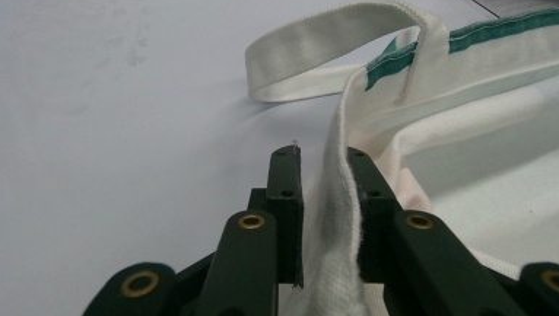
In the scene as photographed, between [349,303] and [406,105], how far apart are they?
0.365ft

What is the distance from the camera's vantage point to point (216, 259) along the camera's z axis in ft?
0.20

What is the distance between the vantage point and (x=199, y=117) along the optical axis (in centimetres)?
19.5

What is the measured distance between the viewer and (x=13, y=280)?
0.443 feet

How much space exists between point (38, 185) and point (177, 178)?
0.07 m

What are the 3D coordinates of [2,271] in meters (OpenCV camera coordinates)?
(-0.118, 0.049, 0.137)

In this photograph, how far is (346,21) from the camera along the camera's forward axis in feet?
0.41

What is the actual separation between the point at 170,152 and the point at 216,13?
0.15 m

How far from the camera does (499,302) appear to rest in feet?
0.16

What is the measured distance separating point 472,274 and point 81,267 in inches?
5.89

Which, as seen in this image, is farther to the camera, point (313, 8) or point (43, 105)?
point (313, 8)

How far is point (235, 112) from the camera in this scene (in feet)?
0.65

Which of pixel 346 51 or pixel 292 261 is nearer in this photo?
pixel 292 261

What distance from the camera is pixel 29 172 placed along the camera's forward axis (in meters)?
0.17

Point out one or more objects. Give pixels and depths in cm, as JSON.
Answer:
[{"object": "loose bag handle", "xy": [326, 60], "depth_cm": 14.6}]

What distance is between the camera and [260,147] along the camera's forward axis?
18.4cm

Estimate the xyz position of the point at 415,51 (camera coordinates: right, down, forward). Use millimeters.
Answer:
(52, -41, 119)

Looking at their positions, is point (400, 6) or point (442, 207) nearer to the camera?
point (400, 6)
